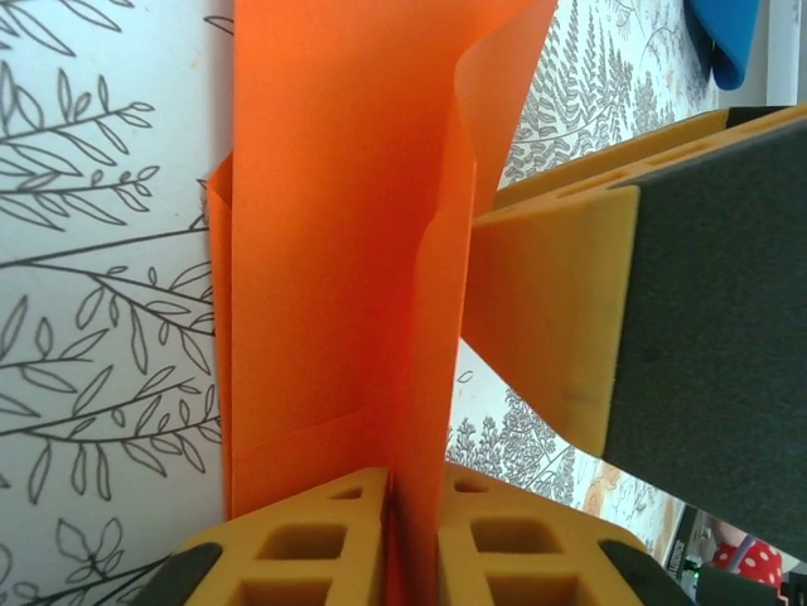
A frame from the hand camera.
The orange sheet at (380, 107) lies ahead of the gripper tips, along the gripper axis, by 3 centimeters.
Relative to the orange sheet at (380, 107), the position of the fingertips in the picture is lower.
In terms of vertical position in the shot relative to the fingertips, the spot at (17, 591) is further down.
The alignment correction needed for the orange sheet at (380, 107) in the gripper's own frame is 1 centimeter left and 6 centimeters up.
